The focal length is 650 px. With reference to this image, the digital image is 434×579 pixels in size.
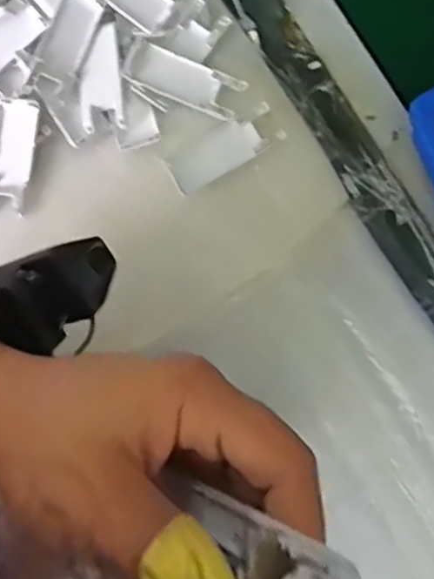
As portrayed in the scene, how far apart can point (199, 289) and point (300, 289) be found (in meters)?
0.088

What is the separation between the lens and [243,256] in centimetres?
56.8

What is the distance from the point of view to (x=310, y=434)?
1.891 feet

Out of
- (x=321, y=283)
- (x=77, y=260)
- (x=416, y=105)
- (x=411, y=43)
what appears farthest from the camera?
(x=411, y=43)

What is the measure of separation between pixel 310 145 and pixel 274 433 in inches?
15.32

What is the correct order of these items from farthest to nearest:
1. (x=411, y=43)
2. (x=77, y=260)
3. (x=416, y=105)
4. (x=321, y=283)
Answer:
(x=411, y=43) > (x=321, y=283) > (x=416, y=105) > (x=77, y=260)

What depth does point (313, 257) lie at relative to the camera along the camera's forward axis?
576 mm

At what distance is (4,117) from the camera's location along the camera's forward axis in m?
0.555

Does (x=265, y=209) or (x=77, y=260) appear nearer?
(x=77, y=260)

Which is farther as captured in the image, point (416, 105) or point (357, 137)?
point (357, 137)

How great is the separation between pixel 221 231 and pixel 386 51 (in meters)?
0.468

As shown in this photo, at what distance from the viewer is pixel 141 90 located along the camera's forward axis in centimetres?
55.1

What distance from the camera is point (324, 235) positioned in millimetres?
574

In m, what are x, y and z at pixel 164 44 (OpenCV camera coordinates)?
(-0.047, -0.220, 0.562)

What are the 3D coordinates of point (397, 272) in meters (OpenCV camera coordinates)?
(0.156, -0.017, 0.581)

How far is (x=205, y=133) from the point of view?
562mm

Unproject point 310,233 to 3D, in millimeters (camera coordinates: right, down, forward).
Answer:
(80, -49, 572)

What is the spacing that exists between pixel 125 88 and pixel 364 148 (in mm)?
221

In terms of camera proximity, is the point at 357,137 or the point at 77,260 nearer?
the point at 77,260

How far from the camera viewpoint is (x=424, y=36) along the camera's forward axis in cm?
84.1

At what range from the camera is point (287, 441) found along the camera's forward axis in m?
0.216

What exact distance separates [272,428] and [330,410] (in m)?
0.376

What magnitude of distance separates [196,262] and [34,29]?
0.256m
